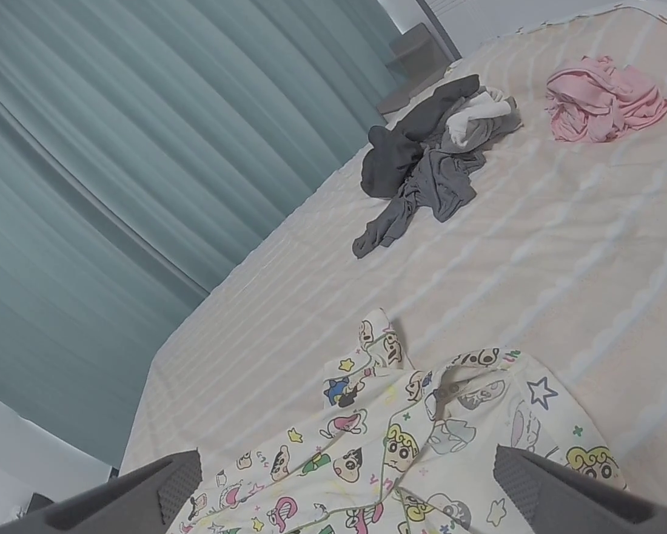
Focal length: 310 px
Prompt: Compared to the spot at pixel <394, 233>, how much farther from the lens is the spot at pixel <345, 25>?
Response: about 2.6 feet

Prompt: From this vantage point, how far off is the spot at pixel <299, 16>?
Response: about 4.3 feet

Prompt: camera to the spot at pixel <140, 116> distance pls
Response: about 4.1 feet

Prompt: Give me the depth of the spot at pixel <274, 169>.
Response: about 4.9 feet

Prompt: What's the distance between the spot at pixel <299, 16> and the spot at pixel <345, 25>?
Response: about 0.8 feet

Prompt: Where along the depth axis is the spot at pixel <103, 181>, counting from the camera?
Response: about 4.2 feet

